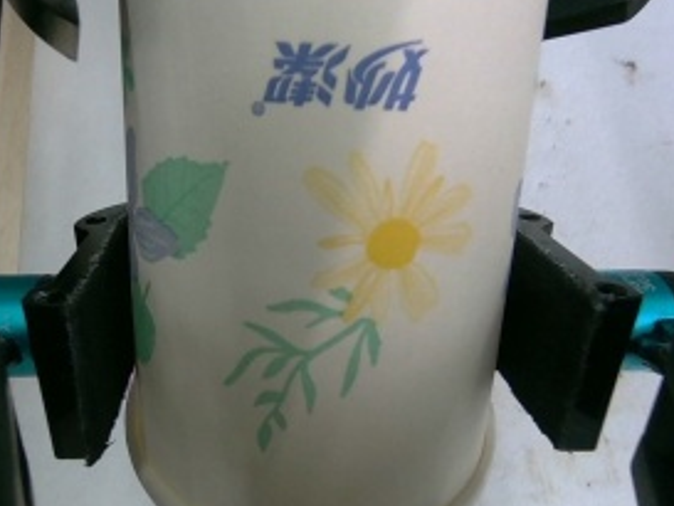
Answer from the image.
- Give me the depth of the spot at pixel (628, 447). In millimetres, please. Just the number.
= 195
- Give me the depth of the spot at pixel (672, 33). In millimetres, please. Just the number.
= 284
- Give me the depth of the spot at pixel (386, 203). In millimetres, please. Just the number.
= 71
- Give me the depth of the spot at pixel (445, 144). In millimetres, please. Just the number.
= 71
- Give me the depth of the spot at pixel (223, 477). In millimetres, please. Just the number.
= 79
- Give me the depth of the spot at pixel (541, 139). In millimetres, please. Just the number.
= 237
